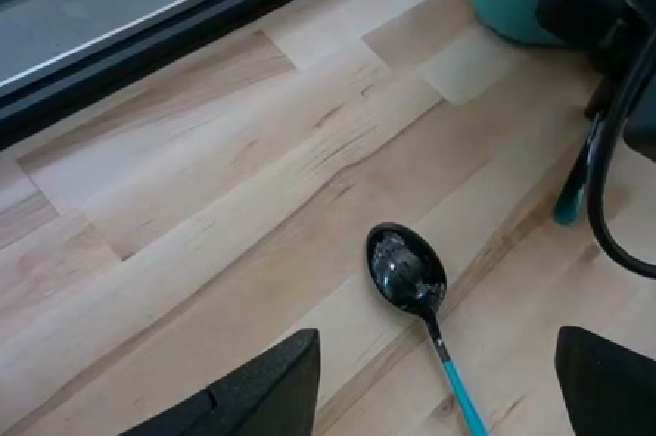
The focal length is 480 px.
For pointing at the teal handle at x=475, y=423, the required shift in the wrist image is down.
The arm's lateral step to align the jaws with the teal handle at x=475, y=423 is 3.3 centimetres right.
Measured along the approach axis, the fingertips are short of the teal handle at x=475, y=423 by 12.0 centimetres.
